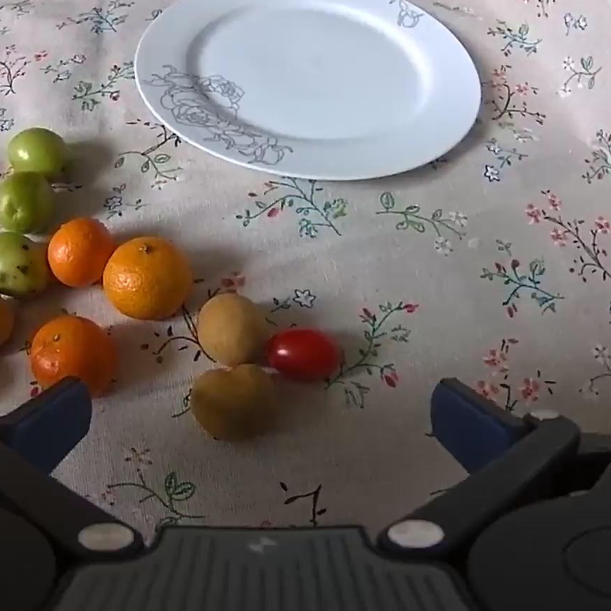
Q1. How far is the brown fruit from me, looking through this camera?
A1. About 172 mm from the camera.

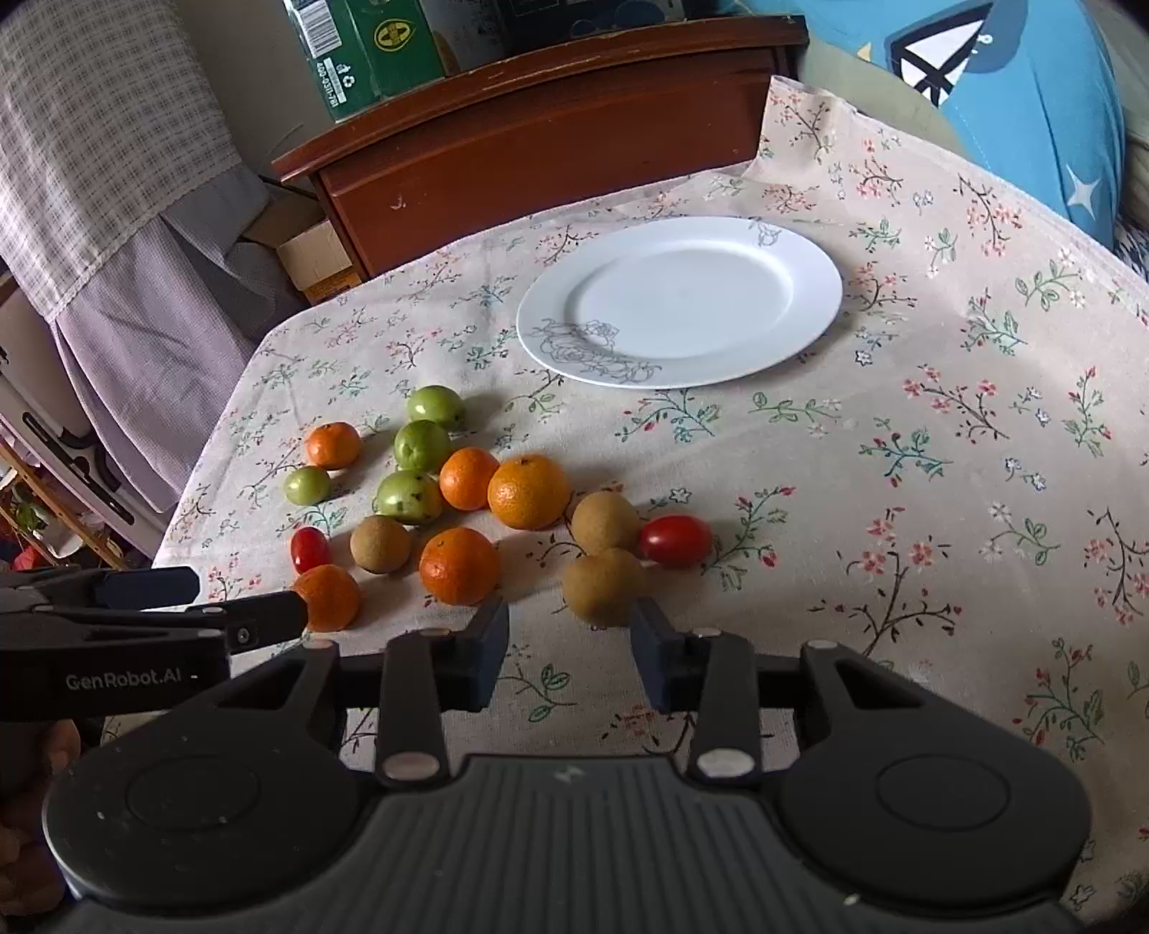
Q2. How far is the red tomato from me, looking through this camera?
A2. About 194 mm from the camera.

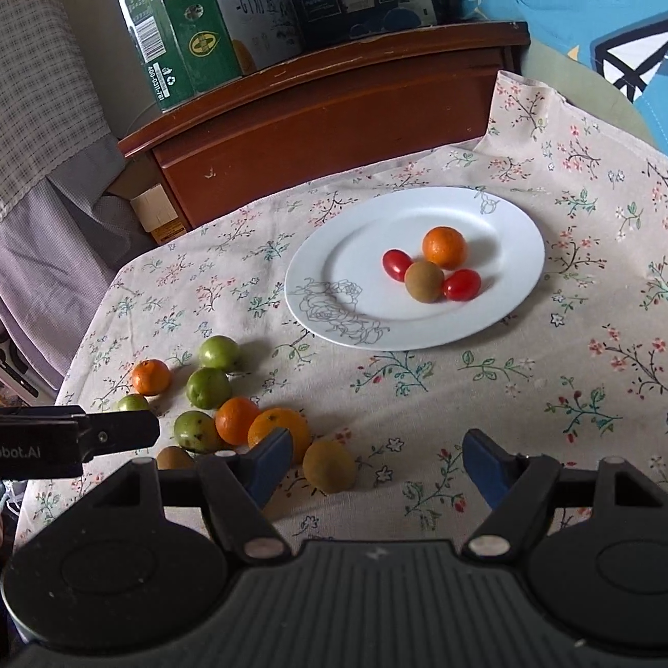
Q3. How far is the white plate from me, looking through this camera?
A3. About 289 mm from the camera.

